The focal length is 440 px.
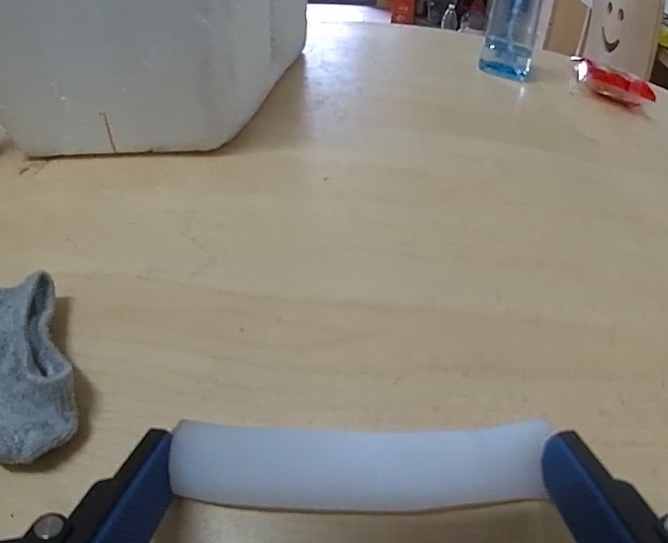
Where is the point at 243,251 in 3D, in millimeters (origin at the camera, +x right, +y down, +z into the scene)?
(-34, -8, 163)

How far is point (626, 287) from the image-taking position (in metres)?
0.152

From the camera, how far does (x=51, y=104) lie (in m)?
0.190

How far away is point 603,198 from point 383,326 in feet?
0.482

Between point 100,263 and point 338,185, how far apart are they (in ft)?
0.354

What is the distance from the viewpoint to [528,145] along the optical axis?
0.728ft

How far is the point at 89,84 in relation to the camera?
18.0 cm

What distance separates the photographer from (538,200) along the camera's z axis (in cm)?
18.7

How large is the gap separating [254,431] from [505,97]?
0.265 meters

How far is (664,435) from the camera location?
10.7 centimetres

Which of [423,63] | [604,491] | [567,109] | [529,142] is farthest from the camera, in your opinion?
[423,63]

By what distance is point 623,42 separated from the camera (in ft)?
2.029

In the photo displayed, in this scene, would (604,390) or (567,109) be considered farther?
(567,109)

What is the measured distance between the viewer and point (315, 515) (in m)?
0.099

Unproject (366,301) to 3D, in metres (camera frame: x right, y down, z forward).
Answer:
(0.011, 0.010, 0.147)

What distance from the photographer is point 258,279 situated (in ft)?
0.503

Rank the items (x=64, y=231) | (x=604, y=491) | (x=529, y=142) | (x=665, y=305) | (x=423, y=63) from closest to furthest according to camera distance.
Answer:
(x=604, y=491) → (x=665, y=305) → (x=64, y=231) → (x=529, y=142) → (x=423, y=63)

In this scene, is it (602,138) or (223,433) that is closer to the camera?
(223,433)

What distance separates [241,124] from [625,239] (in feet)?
0.652

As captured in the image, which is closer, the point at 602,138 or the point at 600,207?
the point at 600,207

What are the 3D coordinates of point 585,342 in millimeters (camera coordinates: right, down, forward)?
(89, 24, 134)

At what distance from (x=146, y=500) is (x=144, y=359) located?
57 millimetres

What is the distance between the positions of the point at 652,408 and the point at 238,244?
0.165 metres
